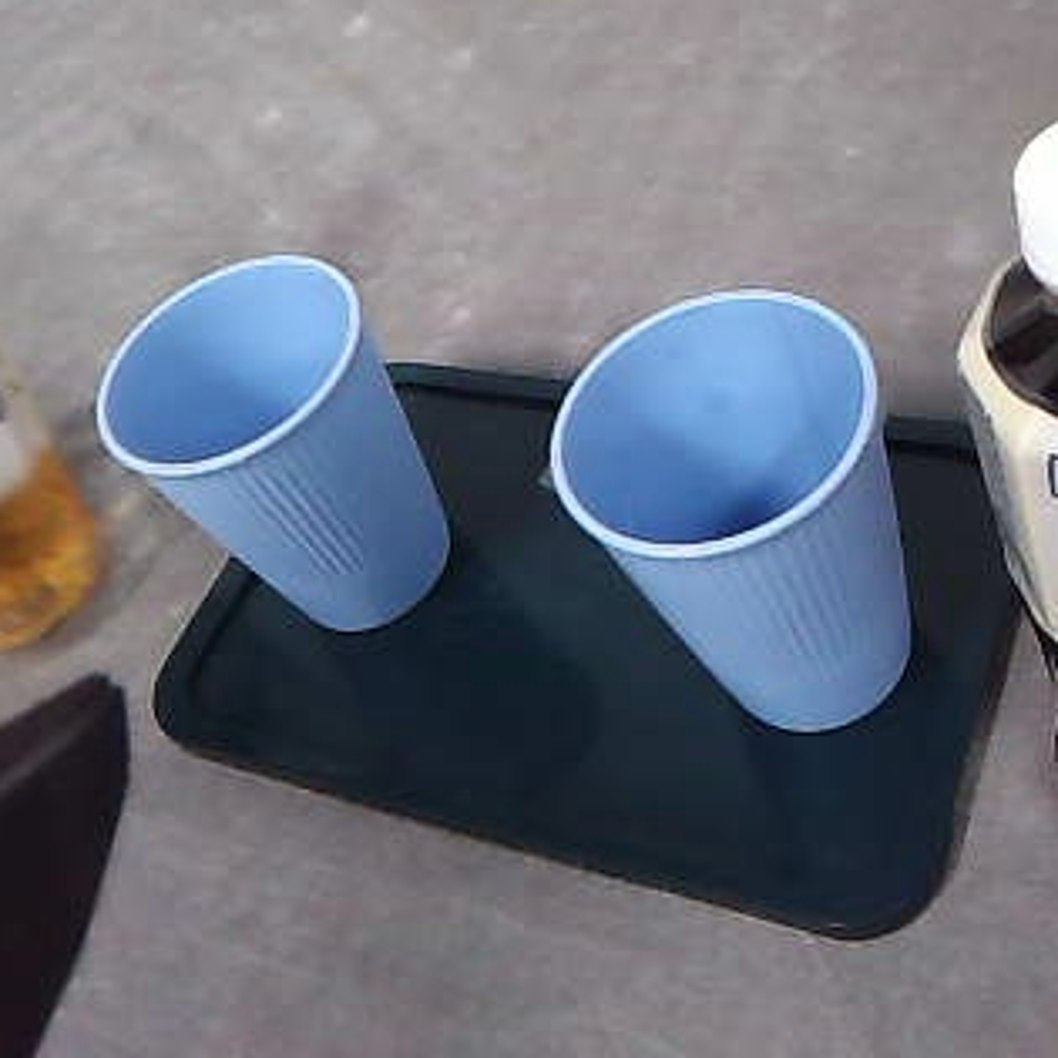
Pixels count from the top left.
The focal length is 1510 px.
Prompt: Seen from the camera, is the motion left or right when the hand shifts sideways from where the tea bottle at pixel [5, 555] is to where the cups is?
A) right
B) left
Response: A

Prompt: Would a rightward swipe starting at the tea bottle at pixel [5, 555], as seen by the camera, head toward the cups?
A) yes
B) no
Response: A

